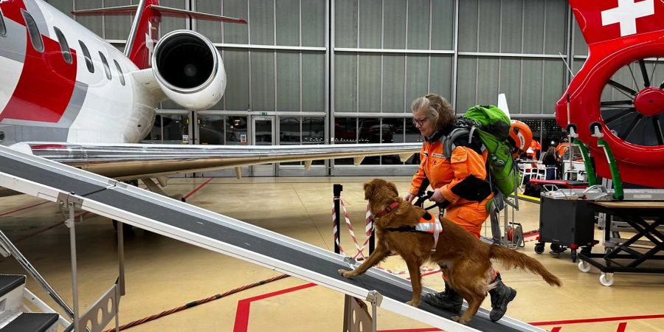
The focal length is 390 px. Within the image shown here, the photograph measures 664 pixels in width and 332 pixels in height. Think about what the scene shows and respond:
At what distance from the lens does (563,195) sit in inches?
210

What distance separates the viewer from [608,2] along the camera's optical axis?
5.08 m

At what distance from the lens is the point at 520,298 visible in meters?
4.44

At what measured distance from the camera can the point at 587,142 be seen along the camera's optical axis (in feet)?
17.3

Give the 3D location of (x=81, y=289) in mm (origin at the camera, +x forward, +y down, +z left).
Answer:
(4512, 1423, 2884)

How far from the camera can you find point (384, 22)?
1852 cm

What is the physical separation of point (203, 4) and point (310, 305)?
1698cm

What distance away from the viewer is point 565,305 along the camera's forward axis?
4.22m

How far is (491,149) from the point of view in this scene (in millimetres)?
3404

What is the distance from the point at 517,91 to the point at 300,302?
18.6 m

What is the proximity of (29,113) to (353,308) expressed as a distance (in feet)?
13.7

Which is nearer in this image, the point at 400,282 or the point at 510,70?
the point at 400,282

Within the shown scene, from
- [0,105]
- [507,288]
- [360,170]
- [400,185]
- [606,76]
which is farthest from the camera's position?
[360,170]

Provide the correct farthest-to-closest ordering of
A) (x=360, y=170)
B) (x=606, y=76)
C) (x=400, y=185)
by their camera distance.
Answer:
1. (x=360, y=170)
2. (x=400, y=185)
3. (x=606, y=76)

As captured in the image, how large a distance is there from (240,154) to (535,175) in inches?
488

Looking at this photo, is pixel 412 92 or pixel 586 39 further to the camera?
pixel 412 92

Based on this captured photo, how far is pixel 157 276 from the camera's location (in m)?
5.02

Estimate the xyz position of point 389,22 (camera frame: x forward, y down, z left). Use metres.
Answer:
(18.56, -6.80, -2.71)

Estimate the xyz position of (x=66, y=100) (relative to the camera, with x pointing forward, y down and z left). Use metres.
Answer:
(5.04, -0.84, 3.42)

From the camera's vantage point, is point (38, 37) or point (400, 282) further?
point (38, 37)

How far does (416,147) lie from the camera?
26.5ft

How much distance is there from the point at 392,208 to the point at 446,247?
43cm

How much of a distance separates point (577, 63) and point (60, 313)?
75.9 feet
